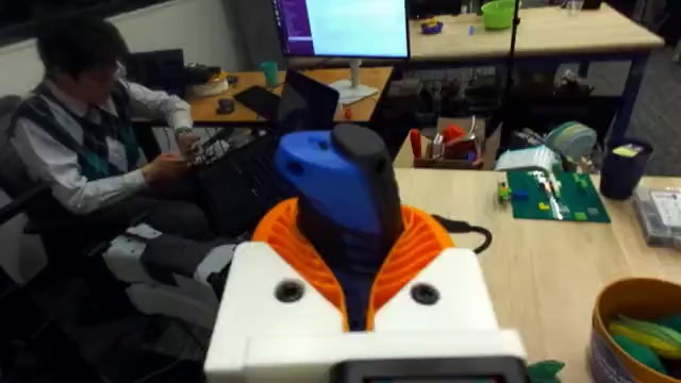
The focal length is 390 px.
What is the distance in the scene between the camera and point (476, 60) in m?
1.724

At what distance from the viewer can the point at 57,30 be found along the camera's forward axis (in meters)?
1.151

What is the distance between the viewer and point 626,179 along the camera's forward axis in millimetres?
696

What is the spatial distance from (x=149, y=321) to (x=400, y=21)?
1589mm

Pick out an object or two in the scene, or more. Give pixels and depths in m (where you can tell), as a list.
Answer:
- bucket [629, 303]: 0.467 m
- thick blue handle [338, 186]

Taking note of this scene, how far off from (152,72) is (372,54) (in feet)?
3.457

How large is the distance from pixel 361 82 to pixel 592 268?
121.4 cm

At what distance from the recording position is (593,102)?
165.6 cm

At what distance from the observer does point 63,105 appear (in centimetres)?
123.9

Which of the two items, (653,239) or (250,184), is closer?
(653,239)

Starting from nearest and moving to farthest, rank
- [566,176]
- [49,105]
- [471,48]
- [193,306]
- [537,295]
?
[193,306], [537,295], [566,176], [49,105], [471,48]

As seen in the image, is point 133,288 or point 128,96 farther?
point 128,96

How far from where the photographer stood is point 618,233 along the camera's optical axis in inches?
26.34

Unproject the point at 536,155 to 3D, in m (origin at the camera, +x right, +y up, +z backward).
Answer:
(0.436, 0.069, -0.888)

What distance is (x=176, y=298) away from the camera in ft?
1.561

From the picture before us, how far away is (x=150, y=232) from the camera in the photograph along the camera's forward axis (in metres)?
0.495

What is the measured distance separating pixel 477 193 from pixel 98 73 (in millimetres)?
1200

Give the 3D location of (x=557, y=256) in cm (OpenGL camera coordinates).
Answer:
(34.8, -11.7, -64.0)
